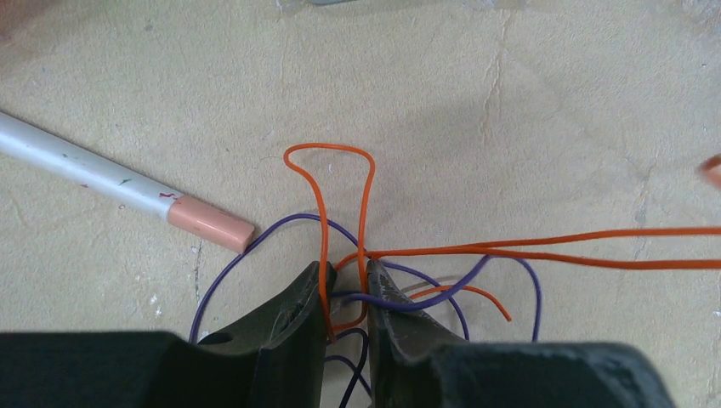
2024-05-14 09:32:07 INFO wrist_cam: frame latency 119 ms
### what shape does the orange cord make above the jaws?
It makes a narrow upright loop that's wider at the top.

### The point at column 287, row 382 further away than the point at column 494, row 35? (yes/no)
no

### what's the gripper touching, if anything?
orange and purple cords

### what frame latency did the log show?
The log shows a frame latency of 119 ms.

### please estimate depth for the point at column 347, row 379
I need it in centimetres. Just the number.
15.4

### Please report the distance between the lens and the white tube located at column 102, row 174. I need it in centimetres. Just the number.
13.4

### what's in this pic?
A close-up of dark gripper jaws at some tangled orange and purple cords on a beige, cardboard-like surface, with a white pen-like stick with a pinkish end to the left.

